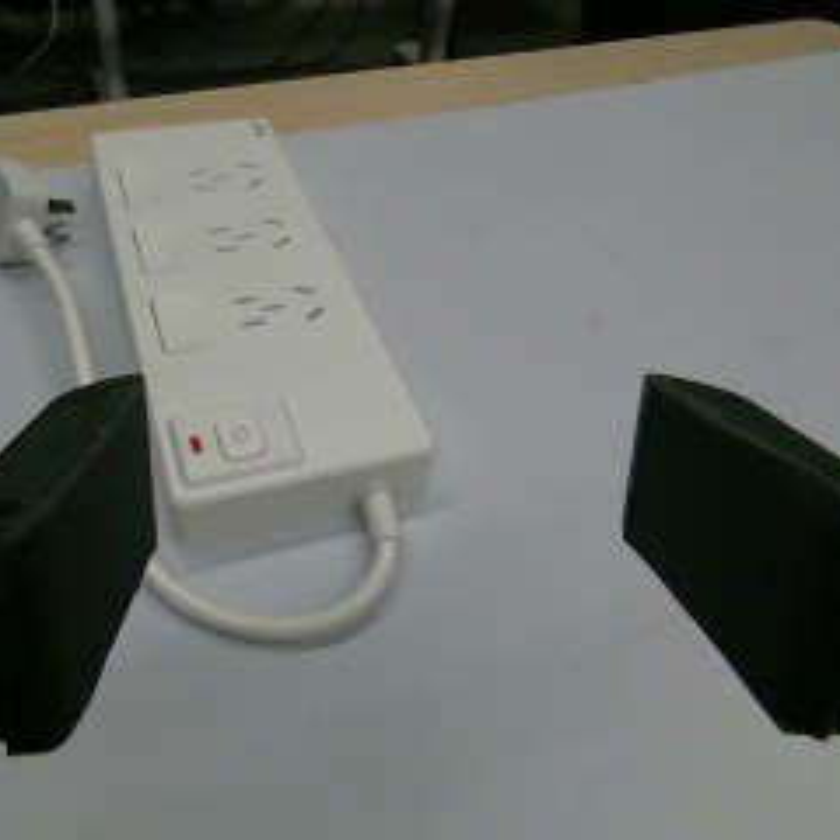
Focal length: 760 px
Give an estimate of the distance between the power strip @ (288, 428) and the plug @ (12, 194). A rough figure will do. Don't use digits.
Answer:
Sixteen centimetres
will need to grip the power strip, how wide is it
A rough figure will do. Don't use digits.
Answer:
Eight centimetres
